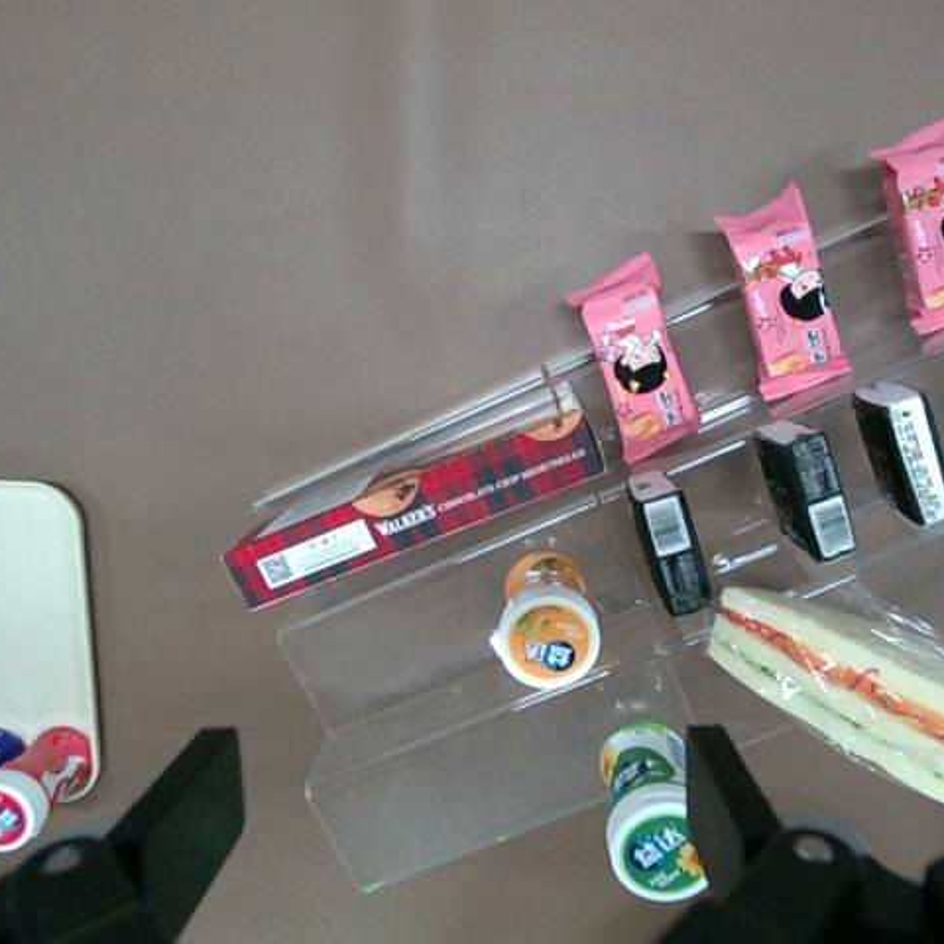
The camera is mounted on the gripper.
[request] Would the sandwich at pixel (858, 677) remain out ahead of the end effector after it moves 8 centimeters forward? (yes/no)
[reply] yes
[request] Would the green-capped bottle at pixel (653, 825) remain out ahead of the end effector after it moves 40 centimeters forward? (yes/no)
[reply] no
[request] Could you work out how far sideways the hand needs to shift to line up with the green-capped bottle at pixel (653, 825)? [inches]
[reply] Maybe 2.9 inches to the right.
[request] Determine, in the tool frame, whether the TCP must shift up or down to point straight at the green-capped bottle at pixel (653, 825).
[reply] Move the gripper down.
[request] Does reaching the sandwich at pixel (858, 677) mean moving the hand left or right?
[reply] right
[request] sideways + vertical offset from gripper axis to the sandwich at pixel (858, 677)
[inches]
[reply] It's 6.8 inches to the right and 2.8 inches down.
